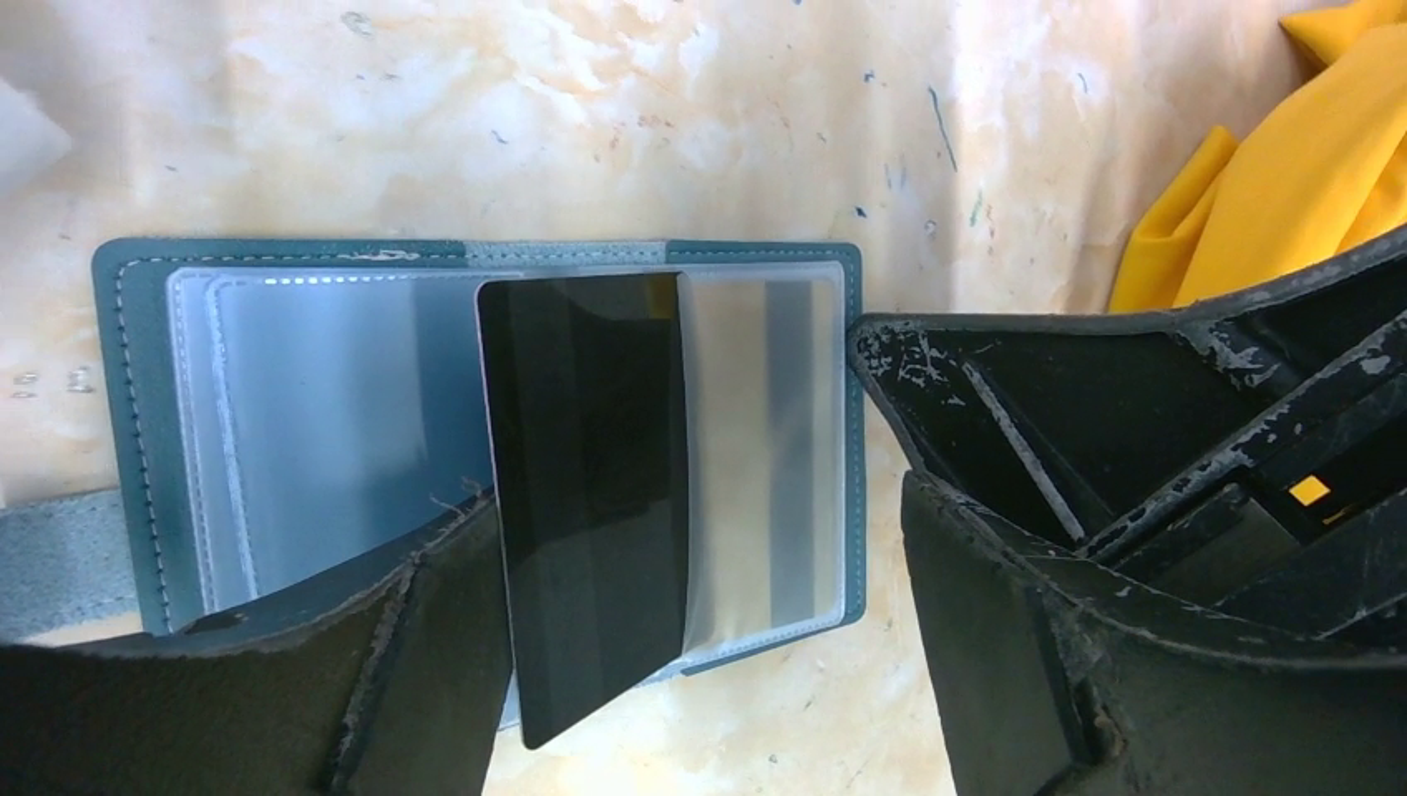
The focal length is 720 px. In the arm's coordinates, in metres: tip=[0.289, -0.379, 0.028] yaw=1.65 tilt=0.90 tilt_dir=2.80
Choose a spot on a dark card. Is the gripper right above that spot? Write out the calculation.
Dark card: at (583, 360)
Where the gripper would land: (681, 477)
Gap right in the picture ≈ -0.027 m
Gap up in the picture ≈ 0.027 m
Picture right, in the arm's axes = (cos(yaw), sin(yaw)) = (cos(1.65), sin(1.65)) = (-0.079, 0.997)
Picture up, in the arm's axes = (-sin(yaw), cos(yaw)) = (-0.997, -0.079)
Move = gap right × picture right + gap up × picture up = -0.027 × (-0.079, 0.997) + 0.027 × (-0.997, -0.079) = (-0.025, -0.029) m
Goal = tip + move = (0.289, -0.379) + (-0.025, -0.029) = (0.264, -0.408) m
Distance to move = √((-0.025)² + (-0.029)²) = 0.038 m
Lined up (within 0.02 m)? 0.038 ≥ 0.02, so no
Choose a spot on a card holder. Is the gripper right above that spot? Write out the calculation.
Card holder: at (296, 344)
Where the gripper would land: (681, 477)
Gap right in the picture ≈ -0.077 m
Gap up in the picture ≈ 0.031 m
Picture right, in the arm's axes = (cos(yaw), sin(yaw)) = (cos(1.65), sin(1.65)) = (-0.079, 0.997)
Picture up, in the arm's axes = (-sin(yaw), cos(yaw)) = (-0.997, -0.079)
Move = gap right × picture right + gap up × picture up = -0.077 × (-0.079, 0.997) + 0.031 × (-0.997, -0.079) = (-0.025, -0.079) m
Goal = tip + move = (0.289, -0.379) + (-0.025, -0.079) = (0.264, -0.458) m
Distance to move = √((-0.025)² + (-0.079)²) = 0.083 m
Lined up (within 0.02 m)? 0.083 ≥ 0.02, so no
